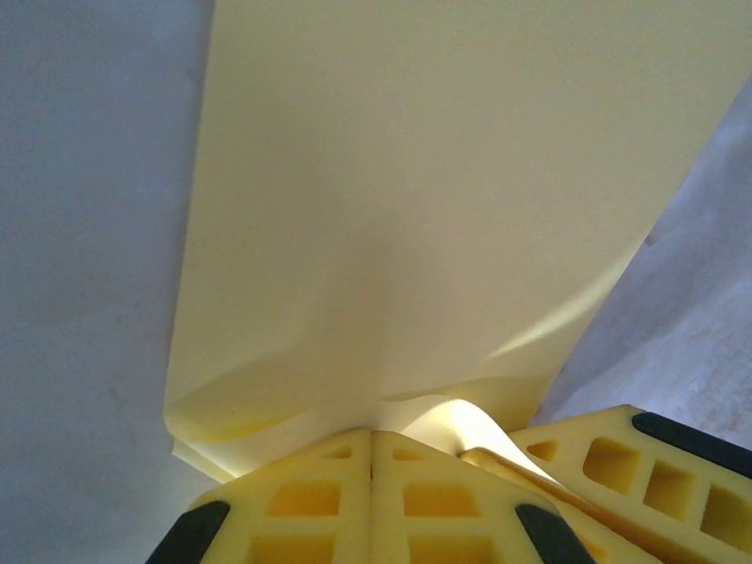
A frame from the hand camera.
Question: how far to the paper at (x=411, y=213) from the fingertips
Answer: roughly 5.1 centimetres

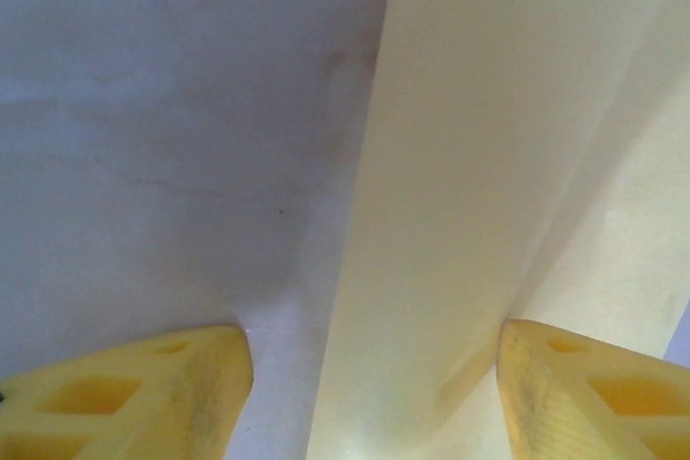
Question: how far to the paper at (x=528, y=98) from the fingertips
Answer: roughly 5.2 centimetres

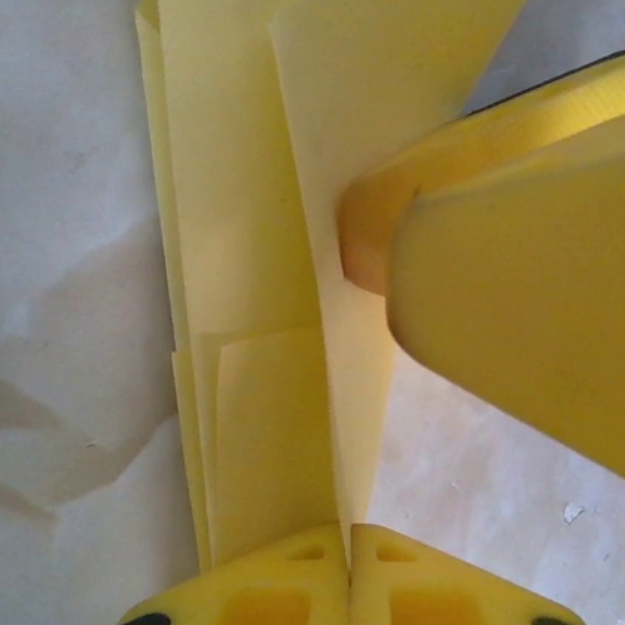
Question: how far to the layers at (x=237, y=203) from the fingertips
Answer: roughly 5.7 centimetres

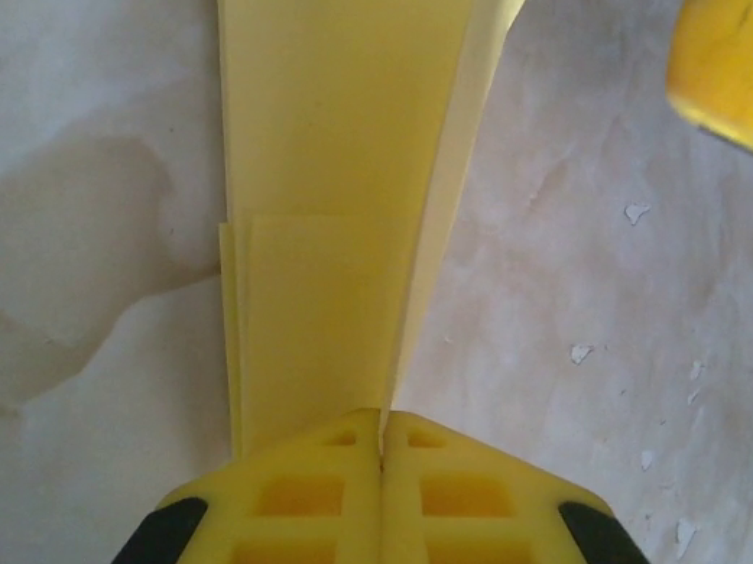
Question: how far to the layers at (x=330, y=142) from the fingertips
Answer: roughly 5.0 centimetres

